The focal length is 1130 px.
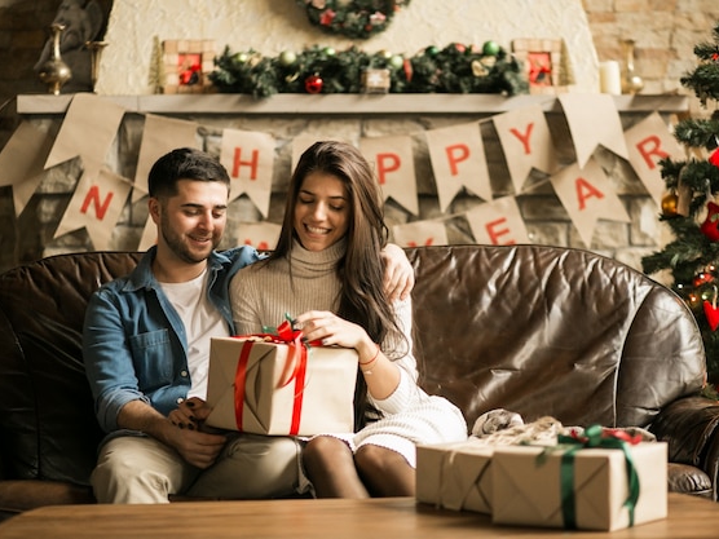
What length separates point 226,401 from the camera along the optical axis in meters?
2.25

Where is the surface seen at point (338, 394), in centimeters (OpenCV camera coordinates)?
(-4, 25, 224)

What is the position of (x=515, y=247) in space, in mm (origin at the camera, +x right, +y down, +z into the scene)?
(446, -63, 3216)

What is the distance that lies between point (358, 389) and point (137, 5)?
8.11 ft

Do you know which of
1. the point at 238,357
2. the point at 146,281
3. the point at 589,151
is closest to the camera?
the point at 238,357

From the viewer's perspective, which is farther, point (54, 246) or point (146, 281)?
point (54, 246)

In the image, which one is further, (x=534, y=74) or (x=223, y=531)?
(x=534, y=74)

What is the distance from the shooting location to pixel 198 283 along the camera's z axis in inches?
110

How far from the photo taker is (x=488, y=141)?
445cm

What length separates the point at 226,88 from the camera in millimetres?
4414

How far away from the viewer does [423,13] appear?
4.54 meters

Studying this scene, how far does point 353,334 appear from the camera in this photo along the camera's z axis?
7.65ft

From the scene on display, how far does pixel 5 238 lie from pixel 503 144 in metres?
2.19

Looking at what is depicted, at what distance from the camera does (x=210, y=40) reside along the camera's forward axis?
4.48 metres

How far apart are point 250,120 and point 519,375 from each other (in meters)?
1.86

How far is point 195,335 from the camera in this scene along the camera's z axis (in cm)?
273

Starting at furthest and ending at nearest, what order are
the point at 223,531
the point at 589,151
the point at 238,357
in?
1. the point at 589,151
2. the point at 238,357
3. the point at 223,531

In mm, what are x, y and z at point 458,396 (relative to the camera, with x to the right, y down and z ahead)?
(263, 336, 2987)

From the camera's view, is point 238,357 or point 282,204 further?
point 282,204

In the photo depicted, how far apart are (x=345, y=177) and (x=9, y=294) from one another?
3.35 ft

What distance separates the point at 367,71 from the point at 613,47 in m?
1.28

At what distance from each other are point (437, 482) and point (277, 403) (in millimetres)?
455

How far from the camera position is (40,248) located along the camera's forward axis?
4.65m
